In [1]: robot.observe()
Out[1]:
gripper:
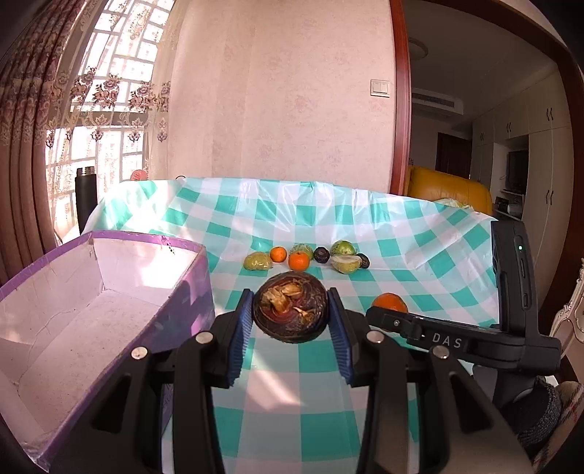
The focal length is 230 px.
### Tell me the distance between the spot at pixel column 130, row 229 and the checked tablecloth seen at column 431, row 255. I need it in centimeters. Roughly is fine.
69 centimetres

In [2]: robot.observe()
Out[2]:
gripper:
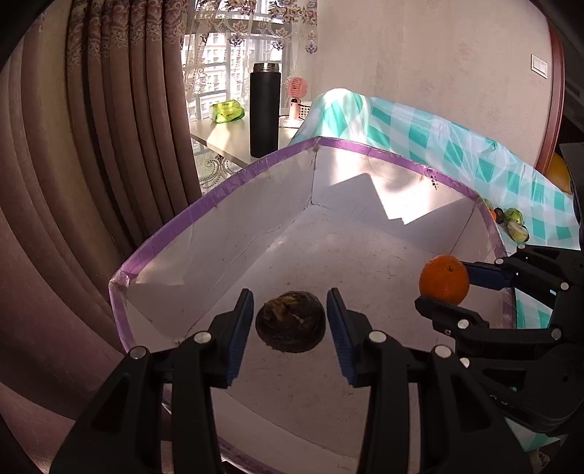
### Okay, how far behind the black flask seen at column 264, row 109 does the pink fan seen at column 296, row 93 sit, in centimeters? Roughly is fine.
30 centimetres

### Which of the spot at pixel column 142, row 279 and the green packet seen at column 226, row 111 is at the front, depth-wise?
The spot at pixel column 142, row 279

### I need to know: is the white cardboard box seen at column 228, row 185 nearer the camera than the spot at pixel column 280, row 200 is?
Yes

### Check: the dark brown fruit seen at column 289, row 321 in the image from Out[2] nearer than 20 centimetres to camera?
Yes

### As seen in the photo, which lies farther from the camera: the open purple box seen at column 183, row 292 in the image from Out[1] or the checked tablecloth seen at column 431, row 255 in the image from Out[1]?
The checked tablecloth

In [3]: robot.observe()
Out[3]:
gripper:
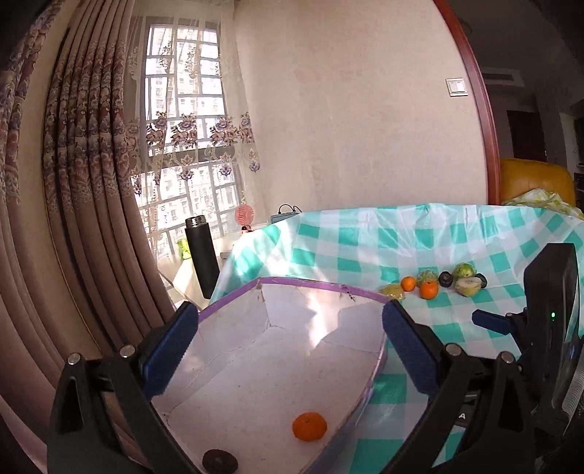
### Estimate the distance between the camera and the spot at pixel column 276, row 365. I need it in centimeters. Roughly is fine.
34 centimetres

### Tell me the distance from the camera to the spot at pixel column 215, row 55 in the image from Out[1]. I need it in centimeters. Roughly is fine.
79 centimetres

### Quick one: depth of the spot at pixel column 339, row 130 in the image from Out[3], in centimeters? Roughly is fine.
109 centimetres

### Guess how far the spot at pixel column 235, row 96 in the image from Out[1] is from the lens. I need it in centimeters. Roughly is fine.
97 centimetres

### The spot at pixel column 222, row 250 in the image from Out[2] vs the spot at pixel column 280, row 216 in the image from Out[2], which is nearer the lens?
The spot at pixel column 222, row 250 in the image from Out[2]

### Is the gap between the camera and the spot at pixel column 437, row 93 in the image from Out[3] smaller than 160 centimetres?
Yes

